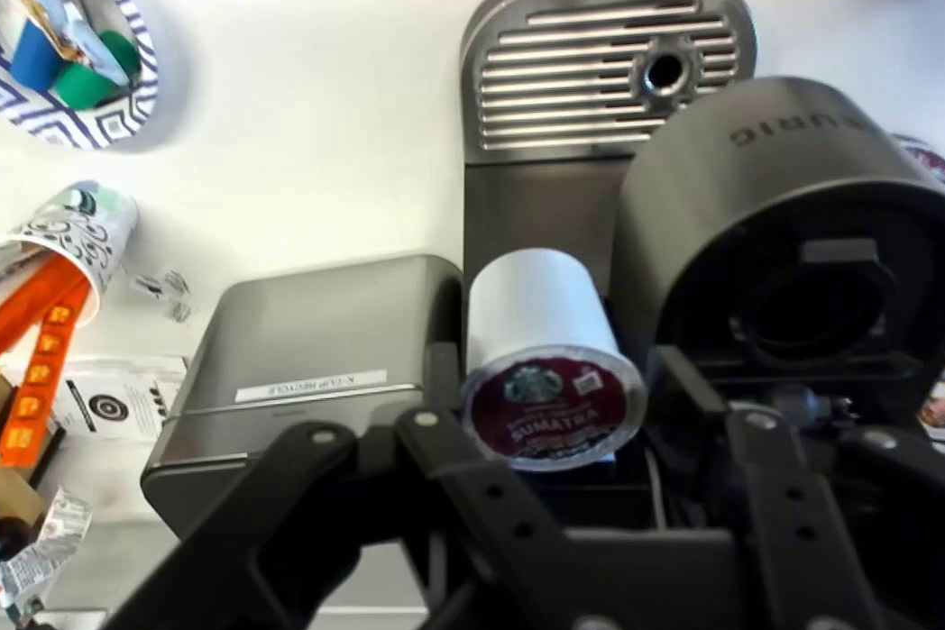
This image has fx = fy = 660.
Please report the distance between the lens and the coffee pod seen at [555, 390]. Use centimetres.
About 16.4 centimetres
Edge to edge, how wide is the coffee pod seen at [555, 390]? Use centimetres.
About 3.9 centimetres
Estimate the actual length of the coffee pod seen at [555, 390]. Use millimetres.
About 61 millimetres
